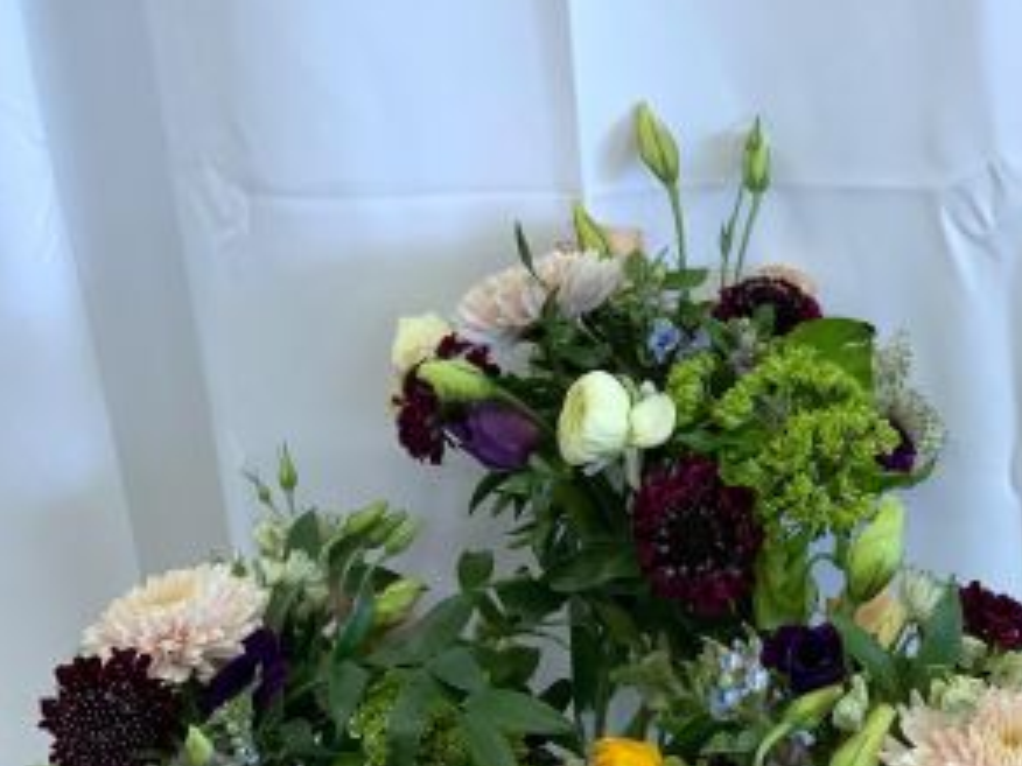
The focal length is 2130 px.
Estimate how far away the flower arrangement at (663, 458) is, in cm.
105.6
